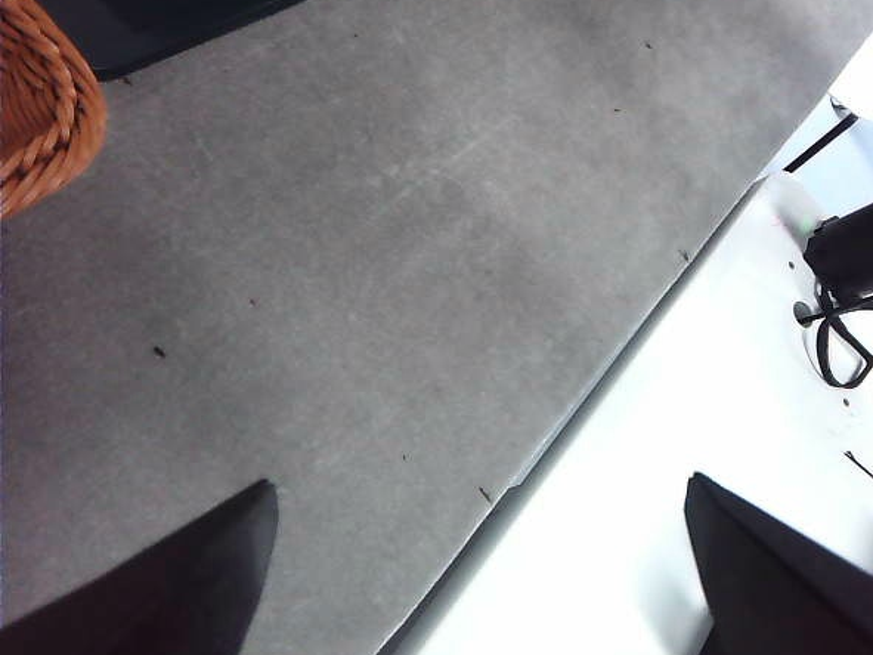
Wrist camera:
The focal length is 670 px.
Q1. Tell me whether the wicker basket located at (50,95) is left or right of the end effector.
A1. left

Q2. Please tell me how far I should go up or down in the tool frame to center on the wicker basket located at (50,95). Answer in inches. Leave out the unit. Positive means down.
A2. -2.6

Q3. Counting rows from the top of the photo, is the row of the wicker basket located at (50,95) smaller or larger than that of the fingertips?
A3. smaller

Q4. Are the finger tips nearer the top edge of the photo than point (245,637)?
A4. yes

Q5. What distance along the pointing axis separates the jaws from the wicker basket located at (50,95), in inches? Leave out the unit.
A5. 5.1

